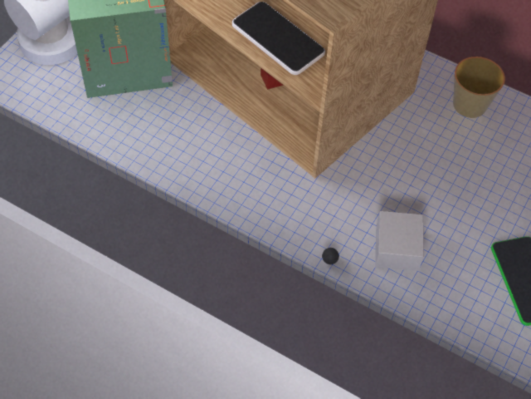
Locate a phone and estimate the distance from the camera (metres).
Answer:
(279, 37), 1.529 metres

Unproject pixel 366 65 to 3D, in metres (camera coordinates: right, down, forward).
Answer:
(0.161, -0.214, 1.469)

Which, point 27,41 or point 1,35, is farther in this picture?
point 1,35

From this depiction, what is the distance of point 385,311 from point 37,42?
2.669 ft

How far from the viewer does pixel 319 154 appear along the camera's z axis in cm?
156.0

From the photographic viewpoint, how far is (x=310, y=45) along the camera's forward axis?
4.993 ft

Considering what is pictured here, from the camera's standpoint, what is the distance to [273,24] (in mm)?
1545

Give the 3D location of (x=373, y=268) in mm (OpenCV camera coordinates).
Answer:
(179, 115, 1523)

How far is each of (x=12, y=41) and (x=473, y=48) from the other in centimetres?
97.7

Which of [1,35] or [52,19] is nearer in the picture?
[52,19]

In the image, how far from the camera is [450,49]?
206.2cm

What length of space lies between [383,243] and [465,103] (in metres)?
0.342

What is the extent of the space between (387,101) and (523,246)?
34.8 cm

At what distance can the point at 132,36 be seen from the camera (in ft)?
5.203

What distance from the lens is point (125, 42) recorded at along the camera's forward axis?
1.596 m

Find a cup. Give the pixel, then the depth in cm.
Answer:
(476, 81), 170.8 cm

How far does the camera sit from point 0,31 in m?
2.995

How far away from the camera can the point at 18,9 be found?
1.644 m
